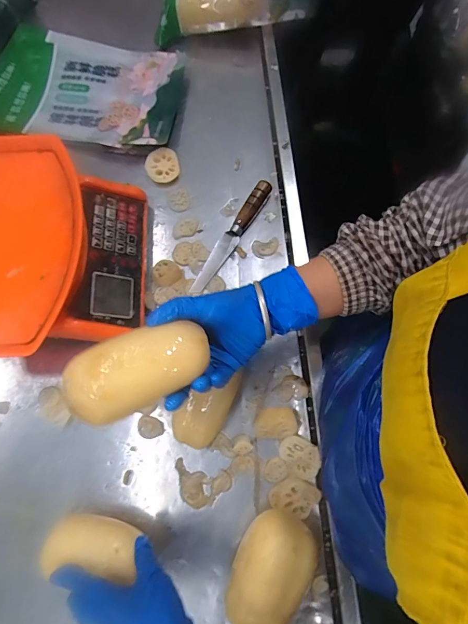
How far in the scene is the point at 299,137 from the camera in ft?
3.337

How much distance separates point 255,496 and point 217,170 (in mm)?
491

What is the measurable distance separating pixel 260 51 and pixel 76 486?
757 millimetres

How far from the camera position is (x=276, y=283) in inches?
14.35

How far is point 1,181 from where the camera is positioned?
45.2 cm

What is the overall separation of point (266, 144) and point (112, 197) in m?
0.269

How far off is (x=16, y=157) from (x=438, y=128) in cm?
75.2

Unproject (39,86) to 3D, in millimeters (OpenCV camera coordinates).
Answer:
(-340, -395, 620)

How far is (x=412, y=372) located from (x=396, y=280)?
0.156 metres

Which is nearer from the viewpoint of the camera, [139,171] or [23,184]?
[23,184]

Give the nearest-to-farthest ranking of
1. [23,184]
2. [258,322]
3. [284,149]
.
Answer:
[258,322], [23,184], [284,149]

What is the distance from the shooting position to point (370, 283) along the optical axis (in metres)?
0.353

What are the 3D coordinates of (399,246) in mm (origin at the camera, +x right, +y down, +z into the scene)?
(156, -62, 335)

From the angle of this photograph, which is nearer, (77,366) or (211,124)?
(77,366)

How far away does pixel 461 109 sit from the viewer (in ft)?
2.114

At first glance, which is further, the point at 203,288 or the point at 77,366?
the point at 203,288

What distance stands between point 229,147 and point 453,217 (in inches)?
16.03

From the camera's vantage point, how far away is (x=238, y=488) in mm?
470

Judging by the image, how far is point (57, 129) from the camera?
0.592 meters

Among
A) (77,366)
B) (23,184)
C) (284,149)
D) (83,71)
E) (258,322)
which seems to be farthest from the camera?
(83,71)

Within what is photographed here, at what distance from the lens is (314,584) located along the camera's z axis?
440 millimetres

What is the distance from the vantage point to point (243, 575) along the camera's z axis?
15.50 inches

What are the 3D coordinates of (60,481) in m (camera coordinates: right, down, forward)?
(-0.227, 0.222, 0.475)
